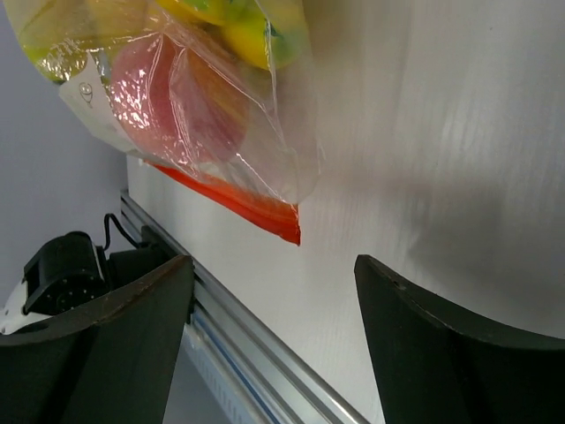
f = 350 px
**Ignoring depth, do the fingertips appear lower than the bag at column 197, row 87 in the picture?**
yes

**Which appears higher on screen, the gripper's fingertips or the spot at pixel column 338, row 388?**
the gripper's fingertips

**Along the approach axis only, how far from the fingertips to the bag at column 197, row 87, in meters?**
about 0.066m

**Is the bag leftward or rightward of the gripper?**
left

